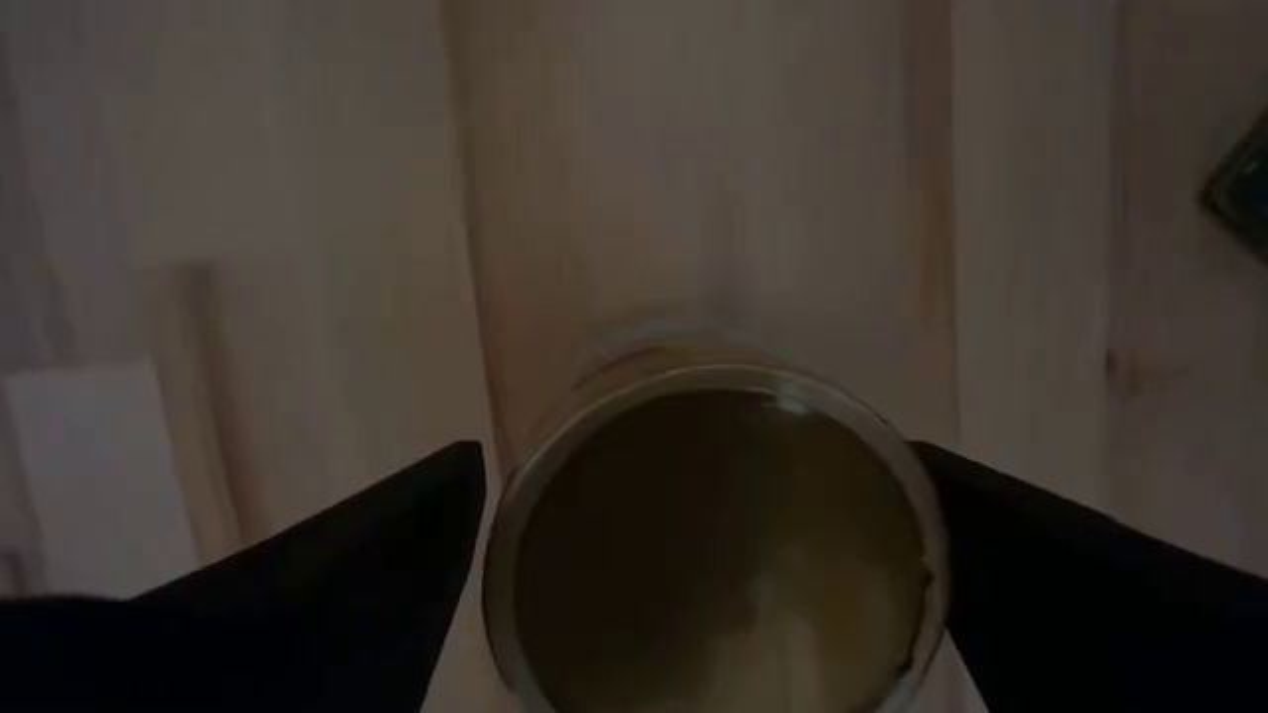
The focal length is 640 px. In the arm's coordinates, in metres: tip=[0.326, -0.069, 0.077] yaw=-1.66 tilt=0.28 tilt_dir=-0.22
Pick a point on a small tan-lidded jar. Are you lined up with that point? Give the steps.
Small tan-lidded jar: at (716, 535)
Spot straight below the gripper: (697, 474)
Error right in the picture ≈ 0.000 m
Error up in the picture ≈ -0.002 m
Picture right, in the arm's axes = (cos(yaw), sin(yaw)) = (cos(-1.66), sin(-1.66)) = (-0.089, -0.996)
Picture up, in the arm's axes = (-sin(yaw), cos(yaw)) = (0.996, -0.089)
Move = error right × picture right + error up × picture up = 0.000 × (-0.089, -0.996) + (-0.002) × (0.996, -0.089) = (-0.002, 0.000) m
Target = tip + move = (0.326, -0.069) + (-0.002, 0.000) = (0.324, -0.069) m
Distance to move = √((-0.002)² + 0.000²) = 0.002 m
Lined up (within 0.02 m)? 0.002 < 0.02, so yes
